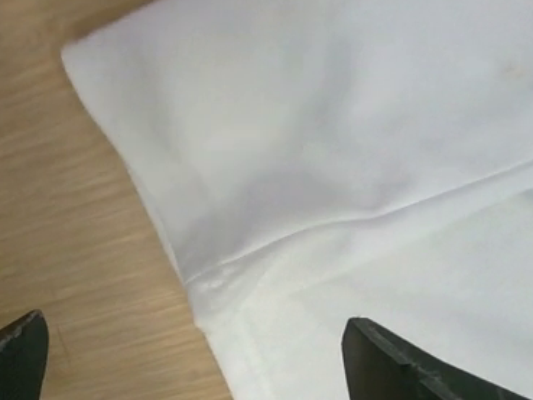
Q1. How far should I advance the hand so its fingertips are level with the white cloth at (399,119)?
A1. 9.6 cm

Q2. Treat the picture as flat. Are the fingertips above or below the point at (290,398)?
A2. above

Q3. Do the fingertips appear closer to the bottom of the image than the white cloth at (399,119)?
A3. yes

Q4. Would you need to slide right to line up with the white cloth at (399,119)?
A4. yes

